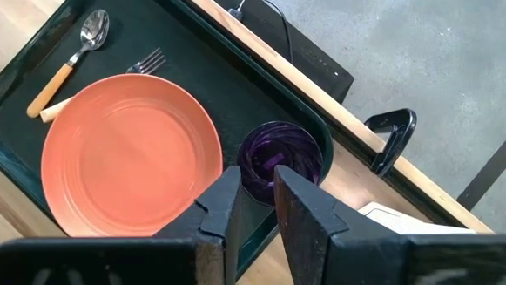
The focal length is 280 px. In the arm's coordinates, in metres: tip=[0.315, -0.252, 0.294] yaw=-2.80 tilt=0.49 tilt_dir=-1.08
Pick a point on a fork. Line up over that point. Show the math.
Fork: at (150, 60)
Where the gripper would land: (257, 166)
Error right in the picture ~ -0.161 m
Error up in the picture ~ 0.157 m
Picture right, in the arm's axes = (cos(yaw), sin(yaw)) = (cos(-2.80), sin(-2.80)) = (-0.942, -0.335)
Picture up, in the arm's axes = (-sin(yaw), cos(yaw)) = (0.335, -0.942)
Move = error right * picture right + error up * picture up = -0.161 * (-0.942, -0.335) + 0.157 * (0.335, -0.942) = (0.204, -0.094) m
Target = tip + move = (0.315, -0.252) + (0.204, -0.094) = (0.519, -0.346) m
Distance to move = sqrt(0.204**2 + (-0.094)**2) = 0.225 m
Lined up already (within 0.02 m)? 0.225 >= 0.02, so no
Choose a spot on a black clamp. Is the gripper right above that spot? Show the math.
Black clamp: at (394, 137)
Where the gripper would land: (257, 166)
Error right in the picture ~ 0.182 m
Error up in the picture ~ 0.040 m
Picture right, in the arm's axes = (cos(yaw), sin(yaw)) = (cos(-2.80), sin(-2.80)) = (-0.942, -0.335)
Picture up, in the arm's axes = (-sin(yaw), cos(yaw)) = (0.335, -0.942)
Move = error right * picture right + error up * picture up = 0.182 * (-0.942, -0.335) + 0.040 * (0.335, -0.942) = (-0.158, -0.099) m
Target = tip + move = (0.315, -0.252) + (-0.158, -0.099) = (0.157, -0.351) m
Distance to move = sqrt((-0.158)**2 + (-0.099)**2) = 0.186 m
Lined up (within 0.02 m)? 0.186 >= 0.02, so no
